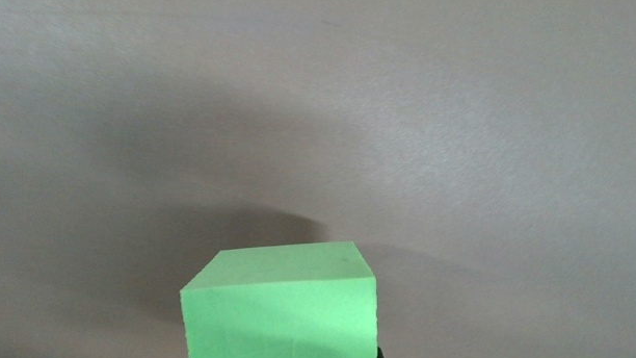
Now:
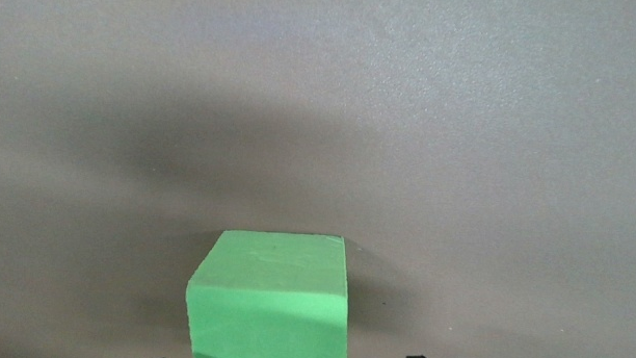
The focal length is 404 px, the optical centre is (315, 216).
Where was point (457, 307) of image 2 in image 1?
out of view
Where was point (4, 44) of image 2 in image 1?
out of view
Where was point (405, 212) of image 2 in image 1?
out of view
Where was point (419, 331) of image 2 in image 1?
out of view
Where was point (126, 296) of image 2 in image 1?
out of view
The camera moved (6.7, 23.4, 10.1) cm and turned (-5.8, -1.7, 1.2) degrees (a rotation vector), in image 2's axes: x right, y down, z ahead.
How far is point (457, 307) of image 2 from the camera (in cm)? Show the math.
In image 1: out of view, so can't triangulate
Depth ≈ 20.6 cm
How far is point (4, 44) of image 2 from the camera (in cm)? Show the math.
In image 1: out of view, so can't triangulate
Depth ≈ 17.6 cm
